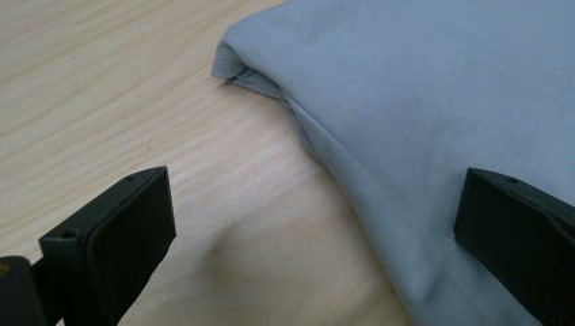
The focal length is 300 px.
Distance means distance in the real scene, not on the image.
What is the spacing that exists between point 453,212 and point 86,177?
14.5 centimetres

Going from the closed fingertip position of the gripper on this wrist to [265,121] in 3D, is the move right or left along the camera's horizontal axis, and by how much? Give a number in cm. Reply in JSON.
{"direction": "left", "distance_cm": 1.9}

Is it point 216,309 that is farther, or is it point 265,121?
point 265,121

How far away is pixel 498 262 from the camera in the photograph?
74mm

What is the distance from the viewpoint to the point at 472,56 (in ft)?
0.384

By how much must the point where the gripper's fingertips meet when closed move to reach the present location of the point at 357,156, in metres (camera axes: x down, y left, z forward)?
(-0.010, -0.014, -0.014)

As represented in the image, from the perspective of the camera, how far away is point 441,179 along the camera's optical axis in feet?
0.313

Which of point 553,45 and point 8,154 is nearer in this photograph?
point 553,45

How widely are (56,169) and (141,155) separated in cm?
4.0

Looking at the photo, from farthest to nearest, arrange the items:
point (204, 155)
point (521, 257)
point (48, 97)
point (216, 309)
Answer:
point (48, 97) > point (204, 155) > point (216, 309) > point (521, 257)

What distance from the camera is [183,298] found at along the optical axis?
0.103m

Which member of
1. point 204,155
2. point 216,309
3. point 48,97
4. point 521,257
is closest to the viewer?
point 521,257

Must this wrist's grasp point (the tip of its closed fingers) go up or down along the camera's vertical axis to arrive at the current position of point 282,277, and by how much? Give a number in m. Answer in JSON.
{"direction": "down", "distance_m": 0.032}

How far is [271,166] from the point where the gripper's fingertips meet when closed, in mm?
18

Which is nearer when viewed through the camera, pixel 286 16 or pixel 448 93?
pixel 448 93

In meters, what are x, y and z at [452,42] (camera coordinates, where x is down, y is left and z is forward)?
(-0.050, -0.068, 0.121)

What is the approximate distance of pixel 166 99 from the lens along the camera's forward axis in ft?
0.462

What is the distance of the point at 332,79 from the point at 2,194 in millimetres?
151

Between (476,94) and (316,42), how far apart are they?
66mm

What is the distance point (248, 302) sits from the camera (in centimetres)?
10.0

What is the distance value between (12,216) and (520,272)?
17.9 centimetres

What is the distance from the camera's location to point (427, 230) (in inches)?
3.53

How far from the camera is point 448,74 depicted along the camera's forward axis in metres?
0.113

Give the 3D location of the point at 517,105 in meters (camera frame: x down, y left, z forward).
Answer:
(-0.021, -0.082, 0.104)

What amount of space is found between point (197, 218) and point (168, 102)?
6.0 cm

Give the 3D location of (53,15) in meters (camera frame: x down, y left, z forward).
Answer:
(-0.090, 0.143, 0.179)

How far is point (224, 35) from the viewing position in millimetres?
122
